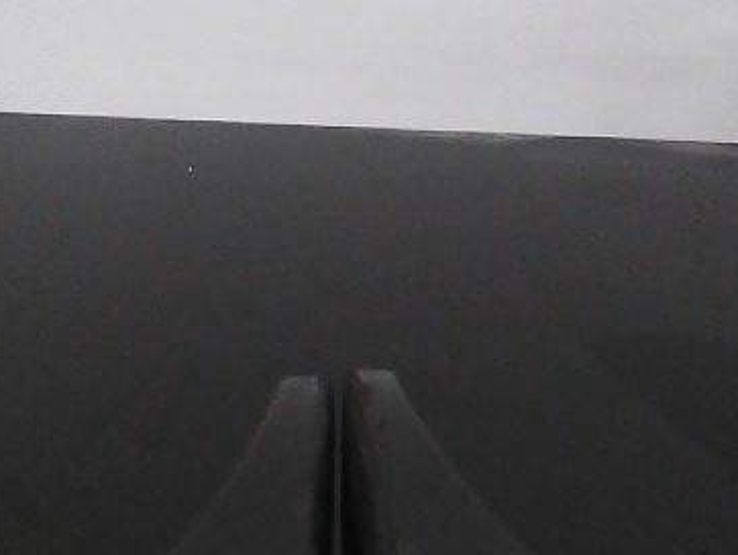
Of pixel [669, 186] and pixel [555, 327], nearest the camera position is pixel [555, 327].
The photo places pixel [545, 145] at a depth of 848 millimetres.
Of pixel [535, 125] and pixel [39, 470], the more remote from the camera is pixel [535, 125].
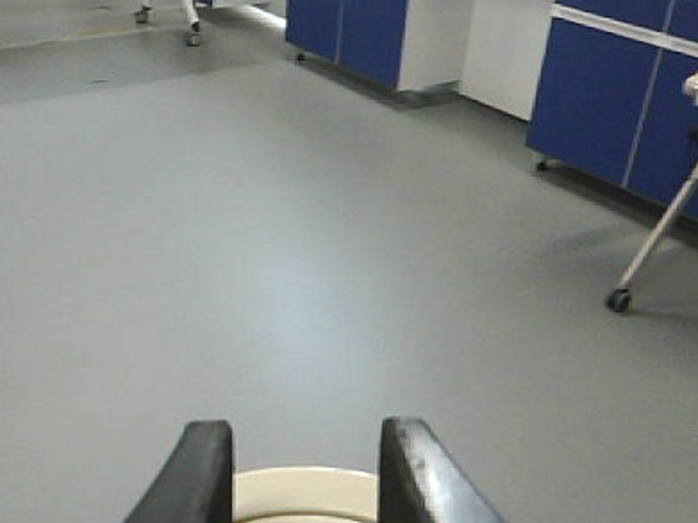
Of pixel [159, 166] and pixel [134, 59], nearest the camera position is pixel [159, 166].
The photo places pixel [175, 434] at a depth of 1663 millimetres.
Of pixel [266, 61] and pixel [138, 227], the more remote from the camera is pixel [266, 61].
